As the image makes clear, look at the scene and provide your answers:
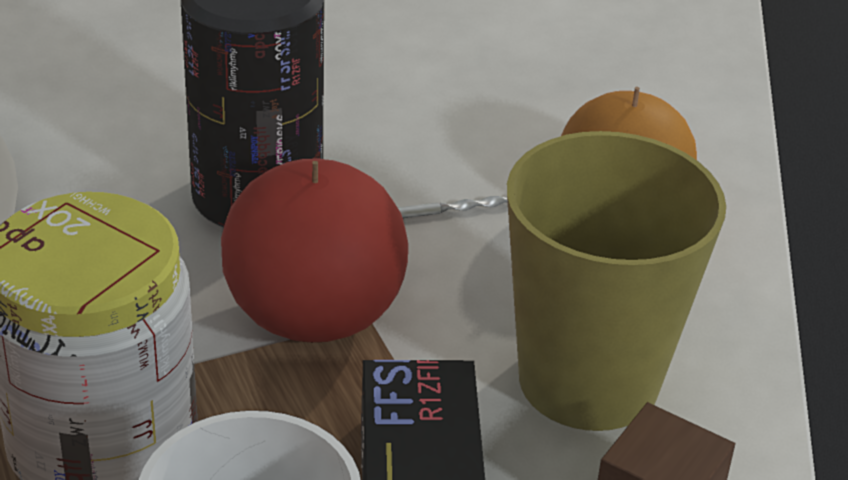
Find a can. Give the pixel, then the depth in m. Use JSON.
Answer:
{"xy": [250, 92], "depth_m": 0.754}

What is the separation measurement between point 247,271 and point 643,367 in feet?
0.569

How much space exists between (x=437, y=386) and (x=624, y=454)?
0.082 m

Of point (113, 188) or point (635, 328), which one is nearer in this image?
point (635, 328)

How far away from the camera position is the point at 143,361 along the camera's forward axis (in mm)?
623

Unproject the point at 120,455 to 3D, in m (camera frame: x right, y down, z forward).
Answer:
(-0.119, 0.084, 0.646)

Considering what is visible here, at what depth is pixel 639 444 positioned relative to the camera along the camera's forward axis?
0.655 metres

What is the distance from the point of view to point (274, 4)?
2.448ft

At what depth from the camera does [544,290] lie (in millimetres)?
667

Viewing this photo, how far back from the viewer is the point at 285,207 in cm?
70.5

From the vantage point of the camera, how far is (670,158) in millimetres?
702

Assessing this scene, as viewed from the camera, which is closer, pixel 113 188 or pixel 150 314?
pixel 150 314

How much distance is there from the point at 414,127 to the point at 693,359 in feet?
0.717

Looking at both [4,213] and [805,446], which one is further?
[4,213]

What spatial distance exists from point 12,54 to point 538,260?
1.317 ft

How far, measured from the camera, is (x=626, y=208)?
724 millimetres

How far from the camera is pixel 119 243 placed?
0.630 meters

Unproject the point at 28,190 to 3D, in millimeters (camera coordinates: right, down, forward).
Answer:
(-199, -25, 830)
